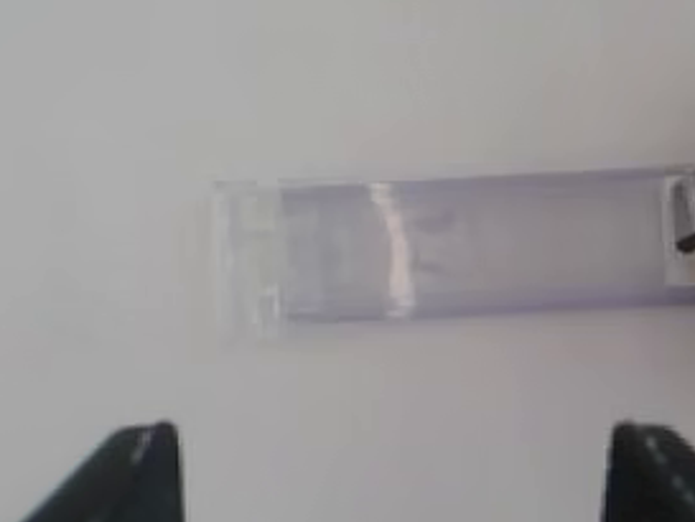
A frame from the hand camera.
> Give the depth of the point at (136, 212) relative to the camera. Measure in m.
About 0.309 m.
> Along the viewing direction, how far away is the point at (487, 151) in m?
About 0.304 m.
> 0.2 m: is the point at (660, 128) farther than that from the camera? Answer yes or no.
Yes.
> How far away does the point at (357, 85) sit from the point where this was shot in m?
About 0.308 m.
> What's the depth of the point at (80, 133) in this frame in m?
About 0.312 m.
